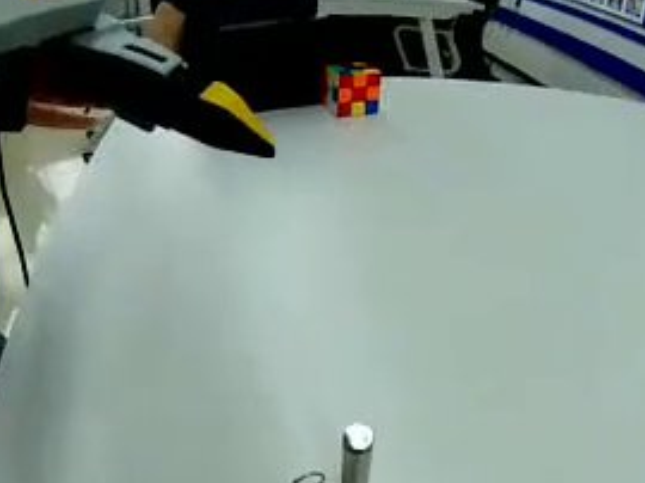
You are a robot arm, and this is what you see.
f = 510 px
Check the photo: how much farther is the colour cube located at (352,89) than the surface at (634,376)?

32.9 centimetres

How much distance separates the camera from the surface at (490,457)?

22.3 centimetres

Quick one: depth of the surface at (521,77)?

377.1 centimetres

